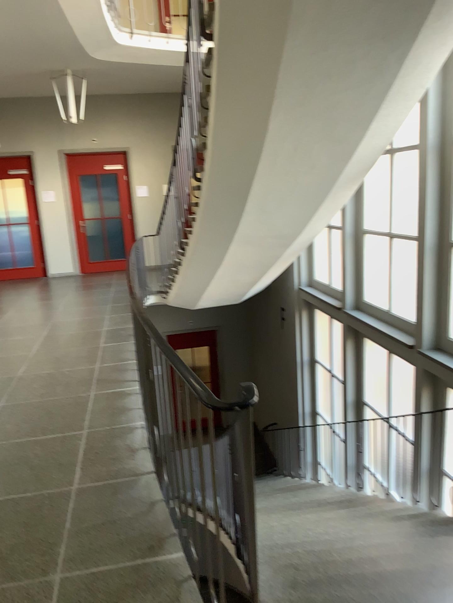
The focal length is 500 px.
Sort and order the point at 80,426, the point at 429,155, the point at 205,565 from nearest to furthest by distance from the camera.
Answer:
the point at 205,565 → the point at 80,426 → the point at 429,155

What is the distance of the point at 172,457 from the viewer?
6.77ft

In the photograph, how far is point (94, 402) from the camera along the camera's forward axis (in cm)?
381

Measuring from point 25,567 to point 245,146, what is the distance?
9.92 feet

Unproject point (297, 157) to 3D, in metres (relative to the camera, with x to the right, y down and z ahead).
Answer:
(0.56, -1.13, 4.00)

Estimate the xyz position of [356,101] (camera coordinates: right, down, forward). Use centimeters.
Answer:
(87, -135, 342)

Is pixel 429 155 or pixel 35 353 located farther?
pixel 35 353

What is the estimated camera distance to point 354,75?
3.15 meters

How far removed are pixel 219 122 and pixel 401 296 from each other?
2494mm

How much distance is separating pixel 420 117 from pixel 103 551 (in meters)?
4.07

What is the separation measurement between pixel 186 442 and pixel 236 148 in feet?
8.60

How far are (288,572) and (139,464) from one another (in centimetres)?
101

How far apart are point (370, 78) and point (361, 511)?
11.0 feet

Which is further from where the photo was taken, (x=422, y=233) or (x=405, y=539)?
(x=422, y=233)

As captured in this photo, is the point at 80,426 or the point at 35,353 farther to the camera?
the point at 35,353

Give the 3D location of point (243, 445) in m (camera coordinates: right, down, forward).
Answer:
(0.05, 0.47, 1.63)

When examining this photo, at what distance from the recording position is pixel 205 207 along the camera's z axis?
15.5 feet

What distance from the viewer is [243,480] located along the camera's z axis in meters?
1.63

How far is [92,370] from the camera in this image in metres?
4.53

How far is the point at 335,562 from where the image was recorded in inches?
98.3

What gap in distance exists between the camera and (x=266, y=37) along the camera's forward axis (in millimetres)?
2854

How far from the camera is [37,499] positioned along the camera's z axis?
2.62m

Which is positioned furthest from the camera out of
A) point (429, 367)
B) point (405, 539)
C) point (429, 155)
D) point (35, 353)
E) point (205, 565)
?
point (35, 353)
